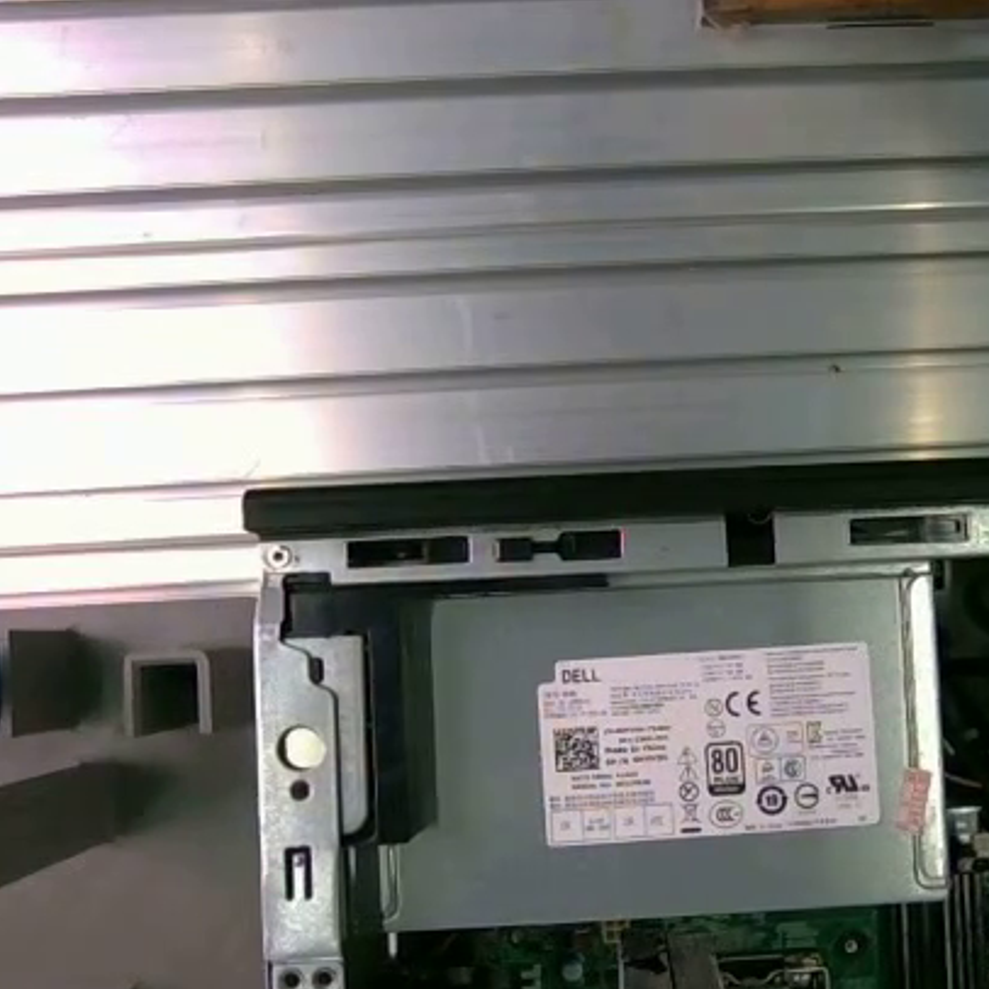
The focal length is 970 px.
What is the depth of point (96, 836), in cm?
35.6
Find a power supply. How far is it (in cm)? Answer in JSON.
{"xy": [661, 756], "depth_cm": 22.1}
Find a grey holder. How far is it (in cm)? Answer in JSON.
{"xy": [54, 829], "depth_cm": 32.7}
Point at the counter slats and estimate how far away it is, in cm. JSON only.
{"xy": [612, 242], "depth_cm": 38.6}
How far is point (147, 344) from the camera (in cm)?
38.0
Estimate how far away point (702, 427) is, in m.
0.384
